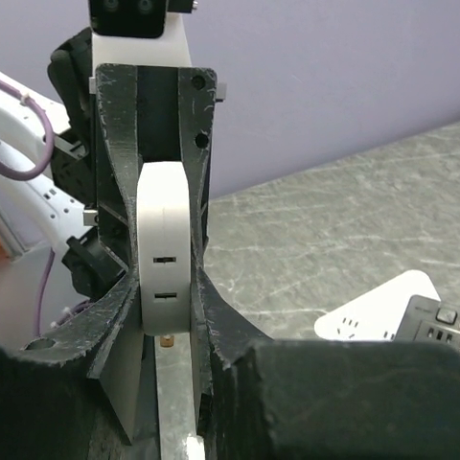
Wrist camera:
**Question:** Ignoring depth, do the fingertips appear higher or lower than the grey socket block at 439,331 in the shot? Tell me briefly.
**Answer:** The fingertips are higher in the shot.

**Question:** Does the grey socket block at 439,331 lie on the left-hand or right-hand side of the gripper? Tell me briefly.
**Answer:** Right, that's it.

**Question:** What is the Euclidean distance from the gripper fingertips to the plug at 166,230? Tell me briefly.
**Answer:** Approximately 3.7 centimeters.

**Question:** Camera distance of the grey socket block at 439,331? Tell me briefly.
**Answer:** 30.6 centimeters.

